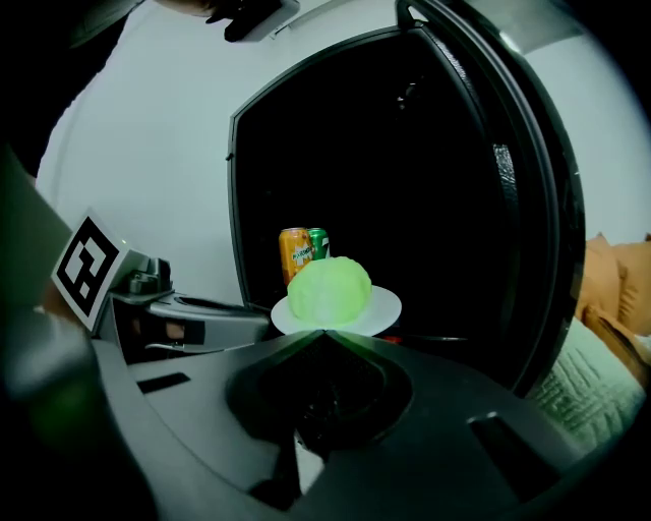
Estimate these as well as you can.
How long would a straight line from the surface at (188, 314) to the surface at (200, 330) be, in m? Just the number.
0.018
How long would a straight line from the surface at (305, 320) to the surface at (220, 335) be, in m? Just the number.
0.089
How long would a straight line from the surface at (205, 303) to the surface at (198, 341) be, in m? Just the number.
0.049
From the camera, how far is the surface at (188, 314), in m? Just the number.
0.103
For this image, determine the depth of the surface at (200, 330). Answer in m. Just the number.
0.108
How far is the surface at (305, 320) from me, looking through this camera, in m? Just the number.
0.164
